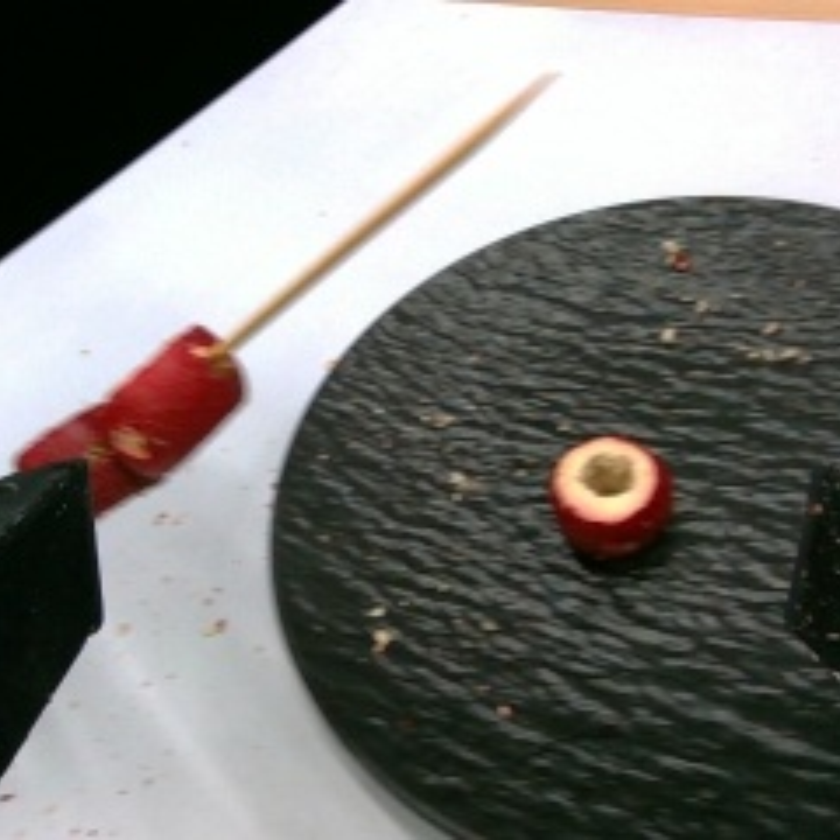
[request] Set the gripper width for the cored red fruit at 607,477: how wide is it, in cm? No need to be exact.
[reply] 3 centimeters
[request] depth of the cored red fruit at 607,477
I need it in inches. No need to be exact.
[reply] 8 inches
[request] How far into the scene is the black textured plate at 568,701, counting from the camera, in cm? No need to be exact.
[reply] 17 centimeters
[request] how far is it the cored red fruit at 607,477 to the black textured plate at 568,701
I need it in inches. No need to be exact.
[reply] 2 inches
